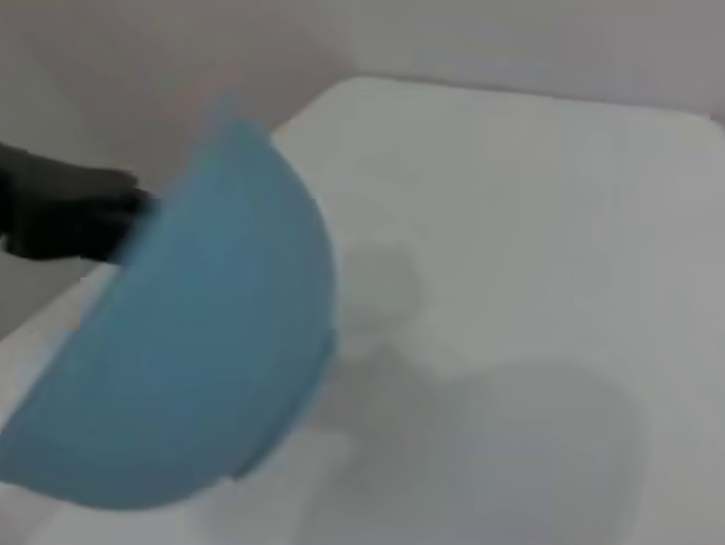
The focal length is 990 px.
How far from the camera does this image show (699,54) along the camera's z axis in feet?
1.78

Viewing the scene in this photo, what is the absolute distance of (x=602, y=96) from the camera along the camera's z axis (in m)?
0.62

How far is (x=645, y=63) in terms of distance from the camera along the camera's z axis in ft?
1.88

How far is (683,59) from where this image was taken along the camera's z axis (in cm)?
55.2

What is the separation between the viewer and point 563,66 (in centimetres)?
62.3
